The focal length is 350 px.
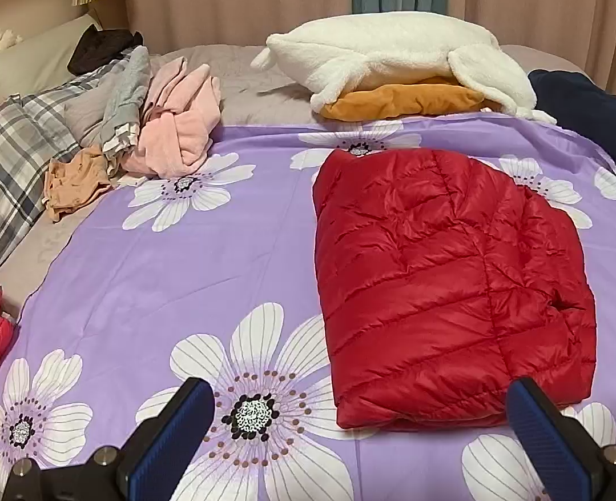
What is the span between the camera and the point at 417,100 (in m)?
0.545

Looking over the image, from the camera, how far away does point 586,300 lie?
0.187 metres

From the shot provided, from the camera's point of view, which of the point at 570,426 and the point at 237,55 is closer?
the point at 570,426

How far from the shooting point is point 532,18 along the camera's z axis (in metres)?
0.874

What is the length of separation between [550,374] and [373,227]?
17.1 cm

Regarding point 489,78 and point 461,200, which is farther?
point 489,78

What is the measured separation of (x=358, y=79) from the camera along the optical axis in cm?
55.1

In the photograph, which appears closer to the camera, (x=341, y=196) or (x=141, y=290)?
(x=341, y=196)

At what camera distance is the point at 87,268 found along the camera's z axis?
0.465 meters

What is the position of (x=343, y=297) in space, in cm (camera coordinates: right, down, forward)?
(2.6, 3.5, 25.7)

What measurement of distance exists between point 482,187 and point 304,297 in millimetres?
211

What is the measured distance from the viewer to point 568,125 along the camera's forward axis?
498mm

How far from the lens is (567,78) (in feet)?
1.611

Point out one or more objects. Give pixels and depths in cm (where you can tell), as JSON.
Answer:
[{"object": "navy garment", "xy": [609, 123], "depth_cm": 43.7}, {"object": "red quilted puffer jacket", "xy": [449, 283], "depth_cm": 21.8}, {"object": "plaid cloth", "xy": [15, 164]}, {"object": "purple floral bedsheet", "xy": [180, 273], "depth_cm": 42.6}]

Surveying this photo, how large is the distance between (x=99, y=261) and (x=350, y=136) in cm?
46.1

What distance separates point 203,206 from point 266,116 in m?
0.239

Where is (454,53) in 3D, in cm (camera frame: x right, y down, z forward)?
(25.2, -37.4, 53.5)

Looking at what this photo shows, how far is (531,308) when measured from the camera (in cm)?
18.7
